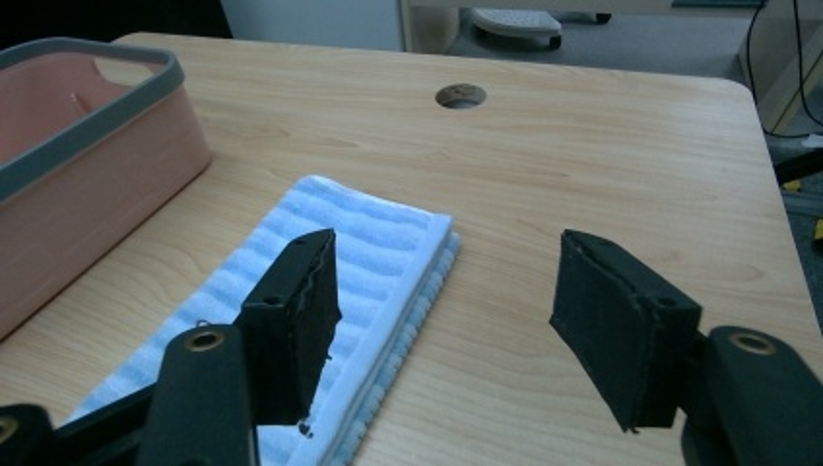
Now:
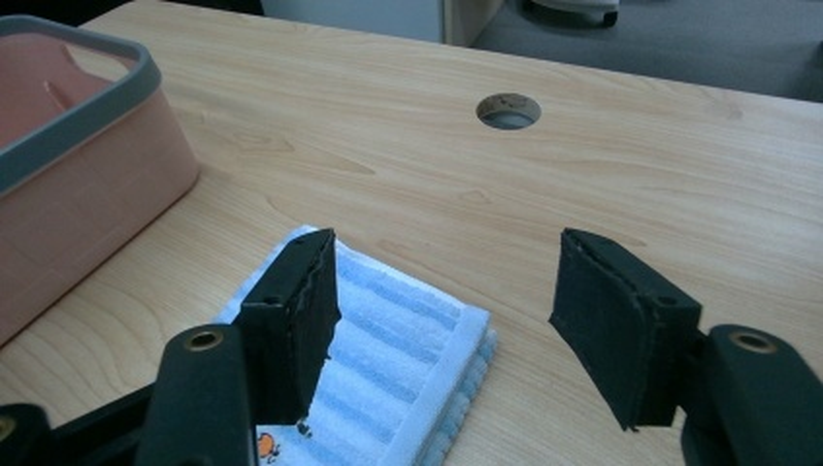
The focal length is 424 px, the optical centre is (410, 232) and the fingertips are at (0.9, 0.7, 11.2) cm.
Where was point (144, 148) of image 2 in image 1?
[171, 130]
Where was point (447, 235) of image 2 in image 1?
[418, 182]
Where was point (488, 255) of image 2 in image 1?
[451, 192]
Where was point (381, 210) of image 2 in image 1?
[364, 170]
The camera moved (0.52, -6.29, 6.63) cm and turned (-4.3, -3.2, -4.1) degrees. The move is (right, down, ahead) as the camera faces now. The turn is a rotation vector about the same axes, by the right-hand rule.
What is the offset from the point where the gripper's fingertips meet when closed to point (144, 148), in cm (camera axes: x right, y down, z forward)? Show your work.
Same point in image 1: (171, 130)
Lens distortion: small
Corrected for the turn = (171, 130) rotated by (4.3, 3.2, 4.1) degrees = (205, 83)
Shift in y = 83 − 148 = -65 px
Pixels from centre = 83 − 232 = -149 px
Depth = (focal length × move down − pixels from centre × move ahead) ÷ shift = (424 × (-6.29) − (-149) × 6.63) ÷ (-65) = (-2666.96 − (-987.87)) ÷ (-65) = -1679.09 ÷ (-65) = 25.8 cm
Right of the camera ≈ -16.4 cm
Down from the camera ≈ -5.2 cm
From the fingertips = (right, down, depth) − fingertips = (-16.4, -5.2, 25.8) − (0.9, 0.7, 11.2) = (-17.3, -5.9, 14.6) cm
Between the fingers? no
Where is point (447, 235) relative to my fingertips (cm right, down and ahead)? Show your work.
Same point in image 1: (418, 182)
Lens distortion: small
Corrected for the turn = (418, 182) rotated by (4.3, 3.2, 4.1) degrees = (447, 151)
Shift in y = 151 − 235 = -84 px
Pixels from centre = 151 − 232 = -81 px
Depth = (focal length × move down − pixels from centre × move ahead) ÷ shift = (424 × (-6.29) − (-81) × 6.63) ÷ (-84) = (-2666.96 − (-537.03)) ÷ (-84) = -2129.93 ÷ (-84) = 25.4 cm
Right of the camera = (x − centre x) × depth ÷ focal length = (447 − 410) × 25.4 ÷ 424 = 2.2 cm
Down from the camera = (y − centre y) × depth ÷ focal length = (235 − 232) × 25.4 ÷ 424 = 0.2 cm
From the fingertips = (right, down, depth) − fingertips = (2.2, 0.2, 25.4) − (0.9, 0.7, 11.2) = (1.3, -0.5, 14.2) cm
Between the fingers? no
